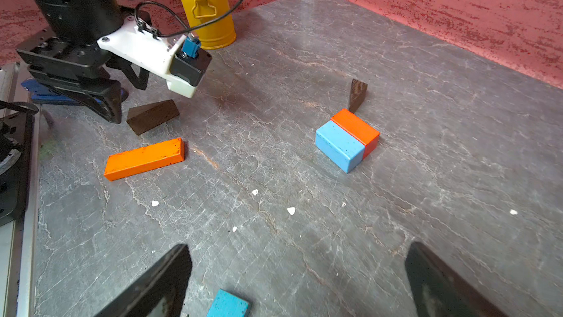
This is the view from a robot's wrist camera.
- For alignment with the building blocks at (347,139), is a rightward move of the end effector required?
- yes
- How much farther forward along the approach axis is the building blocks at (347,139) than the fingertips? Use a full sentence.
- In the pointing direction, the distance still to close between the jaws and the building blocks at (347,139) is 182 millimeters.
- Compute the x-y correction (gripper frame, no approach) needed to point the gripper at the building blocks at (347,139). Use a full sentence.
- Aligning the claw with the building blocks at (347,139) in gripper coordinates takes 63 millimeters right and 45 millimeters down.
